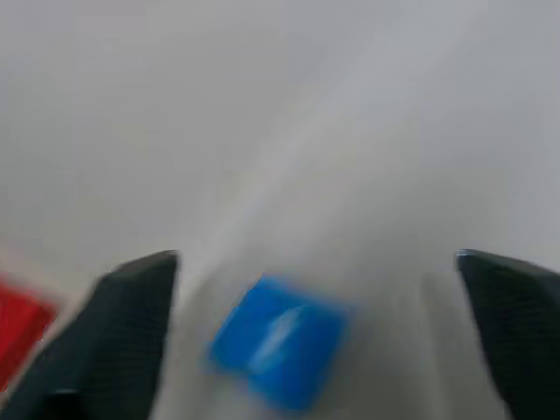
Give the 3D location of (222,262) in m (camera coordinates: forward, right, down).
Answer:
(0.144, -0.020, 0.018)

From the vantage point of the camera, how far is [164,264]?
0.302 feet

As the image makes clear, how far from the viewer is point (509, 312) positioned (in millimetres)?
80

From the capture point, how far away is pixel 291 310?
12.1 centimetres

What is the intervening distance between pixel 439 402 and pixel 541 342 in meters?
0.048

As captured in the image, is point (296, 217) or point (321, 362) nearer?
point (321, 362)

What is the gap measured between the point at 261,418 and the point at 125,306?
0.061 meters

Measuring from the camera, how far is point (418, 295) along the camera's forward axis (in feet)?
0.419

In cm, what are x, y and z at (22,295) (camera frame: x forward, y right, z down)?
(13.5, -8.4, 2.8)

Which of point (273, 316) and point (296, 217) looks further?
point (296, 217)

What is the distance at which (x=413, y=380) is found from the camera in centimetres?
11.4

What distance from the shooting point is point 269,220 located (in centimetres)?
15.3

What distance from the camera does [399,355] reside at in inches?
4.67

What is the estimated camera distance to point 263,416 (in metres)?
0.111

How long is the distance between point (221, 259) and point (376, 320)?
0.055 meters

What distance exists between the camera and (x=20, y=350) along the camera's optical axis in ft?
0.418

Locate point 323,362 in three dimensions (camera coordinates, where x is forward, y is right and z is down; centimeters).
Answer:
(11.7, 1.2, 4.3)

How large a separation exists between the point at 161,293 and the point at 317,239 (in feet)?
0.226

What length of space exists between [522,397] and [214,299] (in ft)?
0.291
